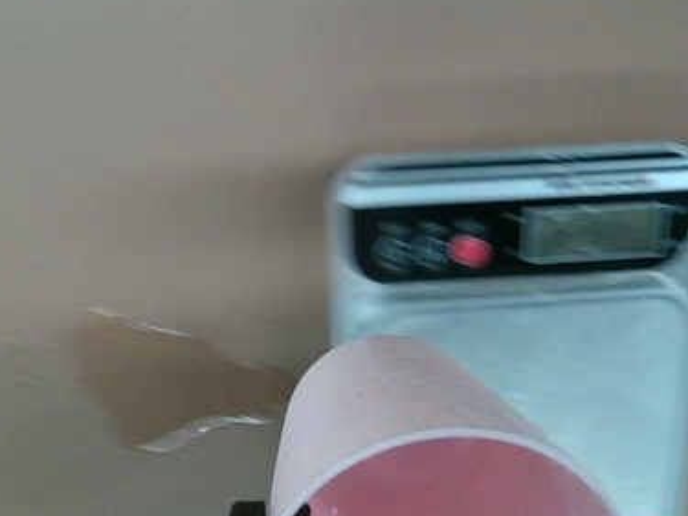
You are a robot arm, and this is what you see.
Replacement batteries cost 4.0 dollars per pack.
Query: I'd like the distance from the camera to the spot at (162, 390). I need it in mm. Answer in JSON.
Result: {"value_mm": 313}
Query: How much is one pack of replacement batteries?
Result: 4.0 dollars
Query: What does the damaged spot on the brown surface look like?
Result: It's an irregular darker brown patch with ragged, whitish edges, as if the top layer has torn away.
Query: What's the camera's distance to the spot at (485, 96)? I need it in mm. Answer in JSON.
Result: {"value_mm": 284}
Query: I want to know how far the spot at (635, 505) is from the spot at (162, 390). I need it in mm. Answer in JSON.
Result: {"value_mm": 216}
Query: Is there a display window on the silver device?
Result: Yes, there is.
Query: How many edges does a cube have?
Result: 12 edges
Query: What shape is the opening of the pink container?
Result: Round
